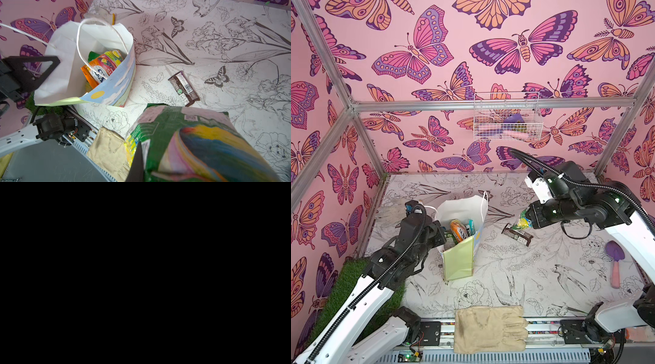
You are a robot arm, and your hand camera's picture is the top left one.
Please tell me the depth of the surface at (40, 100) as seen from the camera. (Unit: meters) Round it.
0.24 m.

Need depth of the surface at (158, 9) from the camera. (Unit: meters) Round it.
0.49 m.

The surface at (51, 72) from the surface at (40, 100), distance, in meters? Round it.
0.07 m.

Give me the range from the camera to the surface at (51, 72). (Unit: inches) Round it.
10 in.

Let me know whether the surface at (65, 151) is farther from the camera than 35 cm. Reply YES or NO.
YES.

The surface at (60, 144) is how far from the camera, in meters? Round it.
0.52 m.

